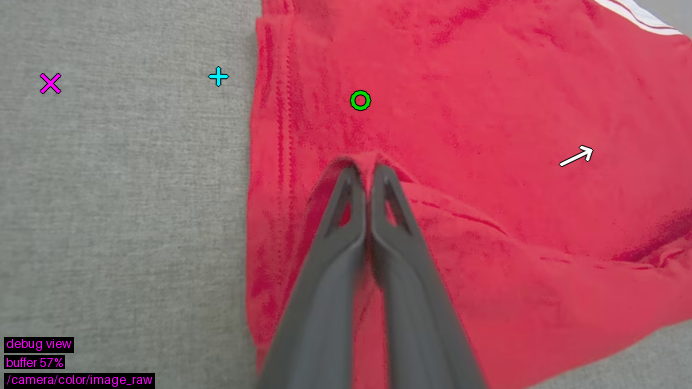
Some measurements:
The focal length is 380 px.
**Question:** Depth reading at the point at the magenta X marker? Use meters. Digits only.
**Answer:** 0.149

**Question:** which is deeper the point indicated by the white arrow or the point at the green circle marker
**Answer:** point indicated by the white arrow

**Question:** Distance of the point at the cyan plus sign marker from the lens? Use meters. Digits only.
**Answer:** 0.169

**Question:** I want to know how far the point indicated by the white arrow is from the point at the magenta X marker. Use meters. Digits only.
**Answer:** 0.273

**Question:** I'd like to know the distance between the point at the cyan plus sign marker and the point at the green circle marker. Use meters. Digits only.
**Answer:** 0.064

